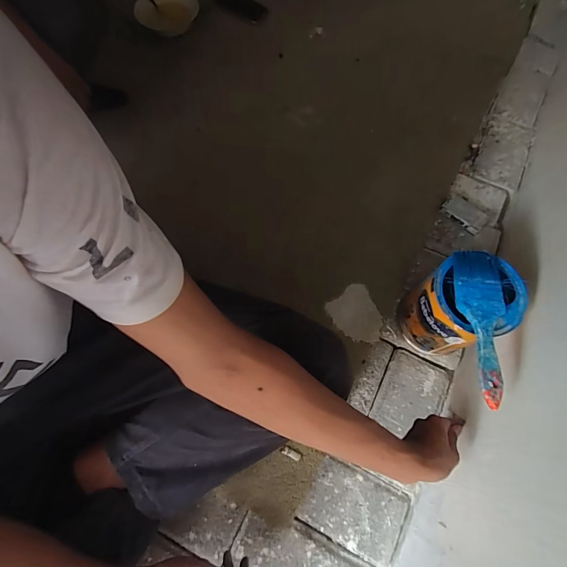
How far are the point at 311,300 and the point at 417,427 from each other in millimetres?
271

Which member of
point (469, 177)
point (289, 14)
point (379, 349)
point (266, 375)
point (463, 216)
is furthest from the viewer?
point (289, 14)

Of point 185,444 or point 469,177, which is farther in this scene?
point 469,177

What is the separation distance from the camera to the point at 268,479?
1.684ft

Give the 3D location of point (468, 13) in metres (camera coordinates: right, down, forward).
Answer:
(0.509, -0.744, 0.903)

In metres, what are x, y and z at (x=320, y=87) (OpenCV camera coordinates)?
(0.101, -0.533, 0.891)

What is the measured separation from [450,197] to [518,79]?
448 millimetres

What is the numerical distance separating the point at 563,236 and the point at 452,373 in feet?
1.30

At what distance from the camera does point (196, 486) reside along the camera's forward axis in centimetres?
42.6

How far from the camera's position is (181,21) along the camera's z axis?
2.782ft

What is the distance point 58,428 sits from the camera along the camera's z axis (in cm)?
42.1

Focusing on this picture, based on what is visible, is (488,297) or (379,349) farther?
(379,349)

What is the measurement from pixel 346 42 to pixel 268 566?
1.15 metres

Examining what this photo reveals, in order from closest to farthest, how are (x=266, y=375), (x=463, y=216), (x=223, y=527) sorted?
(x=266, y=375) → (x=223, y=527) → (x=463, y=216)

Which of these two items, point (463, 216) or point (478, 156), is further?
point (478, 156)

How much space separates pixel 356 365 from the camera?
57.7cm

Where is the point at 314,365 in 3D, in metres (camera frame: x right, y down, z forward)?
(0.037, 0.099, 0.394)

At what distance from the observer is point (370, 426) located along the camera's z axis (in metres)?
0.37

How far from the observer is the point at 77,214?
167 mm

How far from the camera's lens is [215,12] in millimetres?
897

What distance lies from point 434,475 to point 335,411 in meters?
0.16

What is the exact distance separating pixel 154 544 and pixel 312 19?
1.22 m

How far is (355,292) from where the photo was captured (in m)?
0.63
